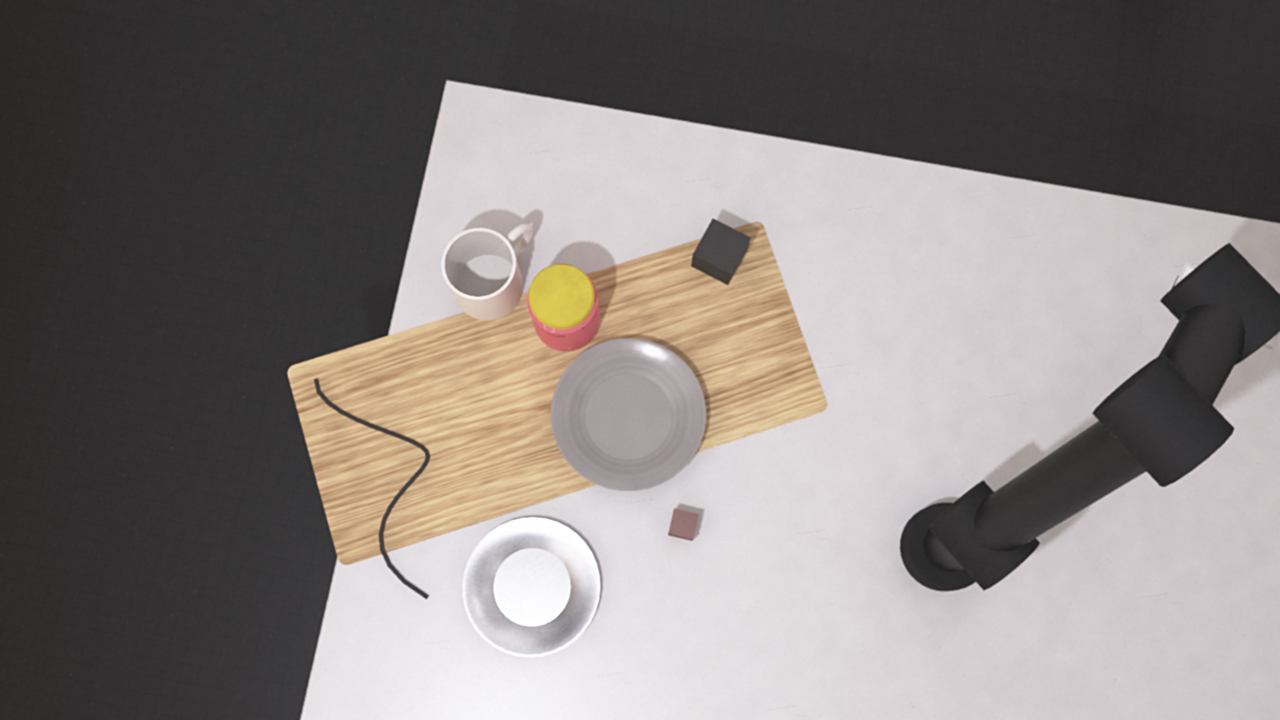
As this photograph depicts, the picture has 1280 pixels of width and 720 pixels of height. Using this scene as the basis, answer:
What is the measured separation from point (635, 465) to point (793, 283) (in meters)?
0.28

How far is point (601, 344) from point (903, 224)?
0.38m

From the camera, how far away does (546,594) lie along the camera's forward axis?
1.46 meters

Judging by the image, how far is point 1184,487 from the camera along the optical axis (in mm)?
1488

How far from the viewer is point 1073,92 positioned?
7.377 ft

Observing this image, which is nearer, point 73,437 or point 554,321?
point 554,321

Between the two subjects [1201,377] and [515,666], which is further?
[515,666]

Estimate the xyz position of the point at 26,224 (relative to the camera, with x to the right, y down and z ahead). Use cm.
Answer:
(-101.7, -22.5, 219.9)

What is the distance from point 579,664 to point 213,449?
0.93 m

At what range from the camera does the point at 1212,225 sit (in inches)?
61.13

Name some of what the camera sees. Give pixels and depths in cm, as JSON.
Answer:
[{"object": "plate", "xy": [531, 587], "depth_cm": 146.1}, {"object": "jar", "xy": [564, 307], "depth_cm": 141.2}]

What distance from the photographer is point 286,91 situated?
88.52 inches

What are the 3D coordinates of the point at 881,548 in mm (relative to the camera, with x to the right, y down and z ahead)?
(268, 209, 1474)

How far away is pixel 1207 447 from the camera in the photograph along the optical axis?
3.370ft

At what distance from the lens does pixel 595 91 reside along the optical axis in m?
2.25

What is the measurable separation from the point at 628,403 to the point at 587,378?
5.4cm

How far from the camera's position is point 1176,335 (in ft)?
3.59
